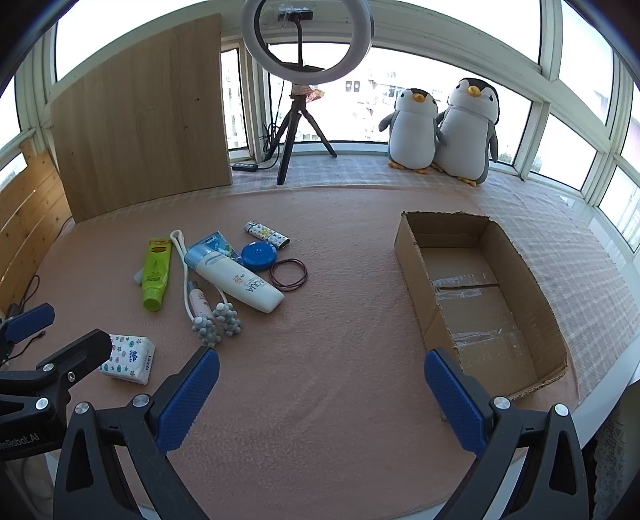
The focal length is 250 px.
Can I get the width of the white sunscreen tube?
1.5 inches.

The white sunscreen tube is how far from the camera?
11.2 inches.

